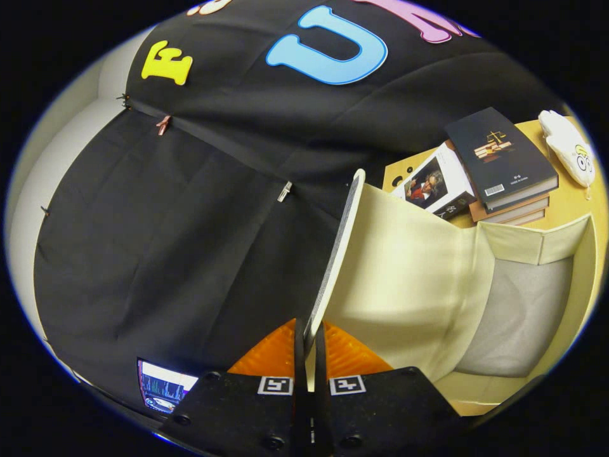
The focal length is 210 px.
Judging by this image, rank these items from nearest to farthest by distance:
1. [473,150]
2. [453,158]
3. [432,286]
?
[432,286]
[473,150]
[453,158]

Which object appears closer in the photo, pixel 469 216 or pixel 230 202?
pixel 469 216

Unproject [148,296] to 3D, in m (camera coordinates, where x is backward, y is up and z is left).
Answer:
(-0.571, -0.277, 0.585)

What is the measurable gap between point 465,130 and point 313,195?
2.351 feet

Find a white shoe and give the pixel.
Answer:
[569, 149]

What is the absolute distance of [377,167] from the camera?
0.771 meters

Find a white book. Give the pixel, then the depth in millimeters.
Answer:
[436,184], 380 millimeters

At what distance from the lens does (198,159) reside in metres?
0.797

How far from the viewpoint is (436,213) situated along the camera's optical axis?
0.361 m

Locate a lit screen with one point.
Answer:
[163, 384]

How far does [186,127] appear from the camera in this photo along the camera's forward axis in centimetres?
76.2

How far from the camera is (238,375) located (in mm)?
61

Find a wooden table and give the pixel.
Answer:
(569, 197)

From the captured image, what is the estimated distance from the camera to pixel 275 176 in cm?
91.5

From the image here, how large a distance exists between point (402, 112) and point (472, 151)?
0.333m

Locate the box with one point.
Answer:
(587,273)

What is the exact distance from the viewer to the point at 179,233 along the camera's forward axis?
69.3 cm

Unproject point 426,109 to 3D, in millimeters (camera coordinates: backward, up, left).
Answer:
(-457, 430, -370)

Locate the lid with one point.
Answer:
(337,254)

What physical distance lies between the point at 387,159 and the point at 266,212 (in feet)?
1.814

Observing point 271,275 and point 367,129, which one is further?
point 271,275

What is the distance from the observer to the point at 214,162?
825 mm

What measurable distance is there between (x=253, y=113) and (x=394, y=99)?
512mm
